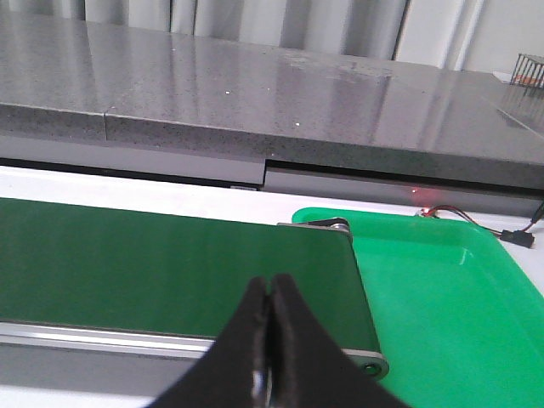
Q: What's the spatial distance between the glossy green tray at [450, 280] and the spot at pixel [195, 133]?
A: ~37.4 centimetres
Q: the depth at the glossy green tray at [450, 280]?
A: ~49.9 centimetres
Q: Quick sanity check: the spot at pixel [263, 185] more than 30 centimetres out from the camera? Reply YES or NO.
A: YES
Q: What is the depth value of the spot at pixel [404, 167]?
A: ~60.3 centimetres
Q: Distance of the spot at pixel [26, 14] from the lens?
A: ~107.2 centimetres
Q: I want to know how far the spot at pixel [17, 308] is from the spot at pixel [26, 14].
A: ~103.7 centimetres
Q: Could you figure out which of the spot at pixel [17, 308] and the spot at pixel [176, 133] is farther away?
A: the spot at pixel [176, 133]
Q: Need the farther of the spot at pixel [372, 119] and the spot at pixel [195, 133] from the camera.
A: the spot at pixel [372, 119]
